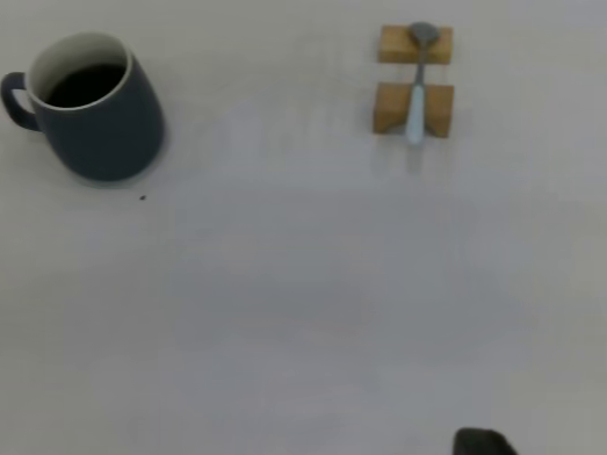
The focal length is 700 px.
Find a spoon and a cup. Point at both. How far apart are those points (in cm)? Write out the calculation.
Spoon: pixel (417, 98), depth ≈ 54.1 cm
Cup: pixel (107, 122), depth ≈ 52.4 cm
Offset across the image ≈ 23.3 cm
Depth offset = 54.1 - 52.4 = 1.7 cm
Distance = √(offset across the image² + depth offset²) = √(23.3² + 1.7²) = 23.4 cm
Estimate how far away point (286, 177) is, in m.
0.566
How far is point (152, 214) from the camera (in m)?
0.562
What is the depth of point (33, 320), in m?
0.529
